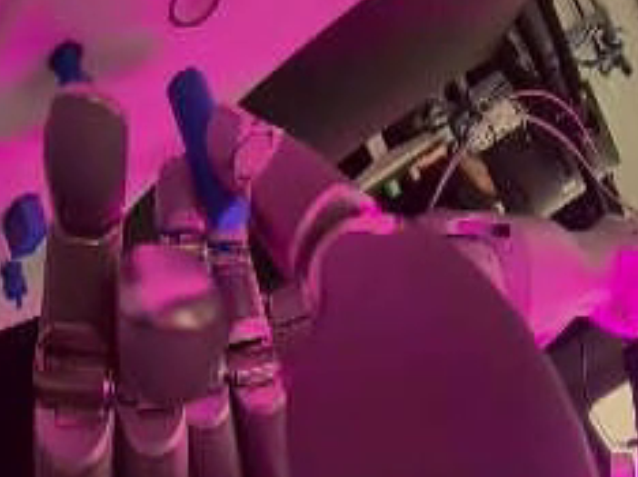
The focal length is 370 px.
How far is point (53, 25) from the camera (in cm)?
9.0
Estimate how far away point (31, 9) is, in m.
0.079
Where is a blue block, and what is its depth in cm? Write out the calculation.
Position in the image: (23, 222)
Opposite edges: (19, 198), (29, 251)
Size in pixels = √((29 − 19)² + (251 − 198)²) = 54 px
Real size ≈ 2.3 cm
Depth = focal length × real size / size in pixels = 370 × 2.3 / 54 = 15.8 cm
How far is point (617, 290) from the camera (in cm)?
35.9
